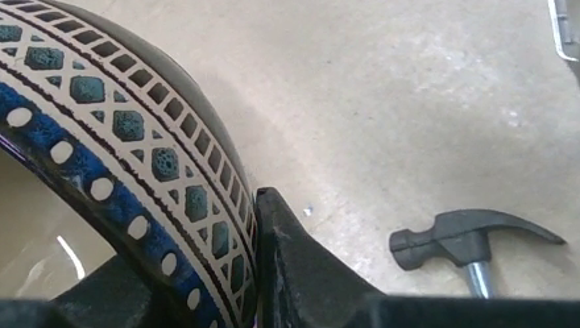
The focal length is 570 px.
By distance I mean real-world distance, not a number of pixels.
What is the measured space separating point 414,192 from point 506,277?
52 mm

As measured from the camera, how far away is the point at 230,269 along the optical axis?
95 millimetres

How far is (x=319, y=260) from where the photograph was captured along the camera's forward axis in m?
0.096

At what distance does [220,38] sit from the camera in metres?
0.355

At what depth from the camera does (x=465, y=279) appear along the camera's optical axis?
25.0 cm

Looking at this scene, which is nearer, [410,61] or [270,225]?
[270,225]

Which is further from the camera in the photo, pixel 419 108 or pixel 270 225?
pixel 419 108

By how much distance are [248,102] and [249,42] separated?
3.7 centimetres

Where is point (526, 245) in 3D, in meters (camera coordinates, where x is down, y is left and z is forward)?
(0.032, -0.093, 0.240)

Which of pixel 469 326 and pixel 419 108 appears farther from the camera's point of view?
pixel 419 108

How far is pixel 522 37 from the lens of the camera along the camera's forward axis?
0.253 meters

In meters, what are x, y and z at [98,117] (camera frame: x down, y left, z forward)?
(-0.007, 0.029, 0.083)

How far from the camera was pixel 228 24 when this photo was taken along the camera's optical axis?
35.3 cm

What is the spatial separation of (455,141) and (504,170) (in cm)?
2.4

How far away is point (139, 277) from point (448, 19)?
0.745 ft

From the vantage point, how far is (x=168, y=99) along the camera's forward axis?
0.099 metres

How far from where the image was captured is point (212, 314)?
0.093m
